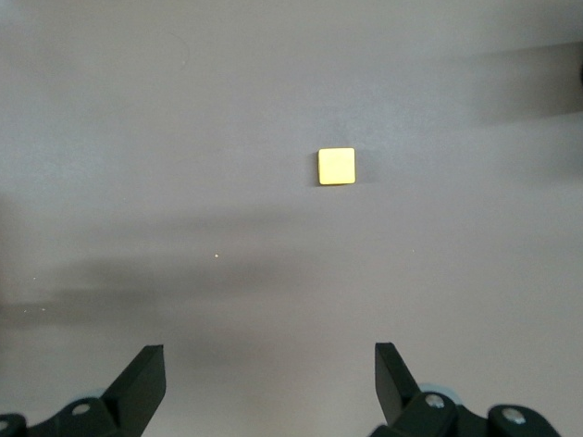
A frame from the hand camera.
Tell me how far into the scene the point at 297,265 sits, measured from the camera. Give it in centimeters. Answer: Approximately 57.5 cm
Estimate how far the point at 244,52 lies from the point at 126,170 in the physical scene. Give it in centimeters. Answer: Approximately 26.1 cm
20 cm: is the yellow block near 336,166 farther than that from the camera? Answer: Yep
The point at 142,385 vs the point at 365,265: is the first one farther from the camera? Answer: Nope
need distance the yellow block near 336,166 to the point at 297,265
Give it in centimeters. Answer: Approximately 17.3 cm
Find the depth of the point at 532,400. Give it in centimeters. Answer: Approximately 58.5 cm
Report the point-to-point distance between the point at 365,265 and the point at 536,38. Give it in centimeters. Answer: Approximately 41.2 cm
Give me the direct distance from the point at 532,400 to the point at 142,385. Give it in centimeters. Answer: Approximately 68.9 cm
